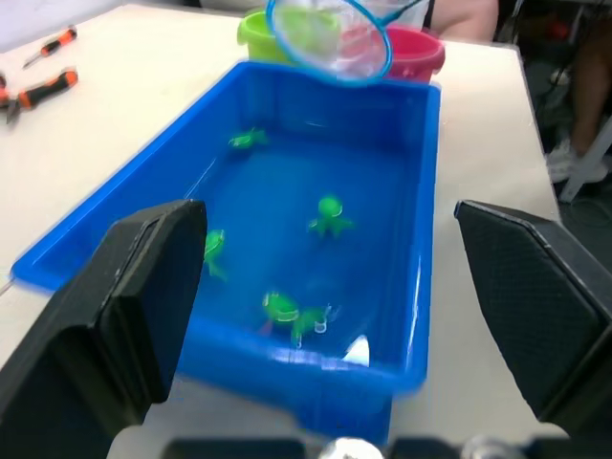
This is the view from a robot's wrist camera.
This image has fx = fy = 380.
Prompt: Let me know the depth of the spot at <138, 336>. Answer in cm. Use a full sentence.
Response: In camera coordinates, the spot at <138, 336> has a depth of 6.0 cm.

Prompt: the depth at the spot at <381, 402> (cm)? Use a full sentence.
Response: From where the picture was taken, the spot at <381, 402> is about 15.9 cm away.

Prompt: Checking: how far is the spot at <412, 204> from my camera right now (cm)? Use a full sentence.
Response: The depth of the spot at <412, 204> is 24.3 cm.

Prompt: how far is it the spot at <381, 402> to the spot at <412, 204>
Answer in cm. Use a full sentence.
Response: distance from the spot at <381, 402> to the spot at <412, 204> is roughly 12.9 cm

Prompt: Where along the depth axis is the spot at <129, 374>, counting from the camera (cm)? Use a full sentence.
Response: From the viewpoint of this photo, the spot at <129, 374> is 6.1 cm away.

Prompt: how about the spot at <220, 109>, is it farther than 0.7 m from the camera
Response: No

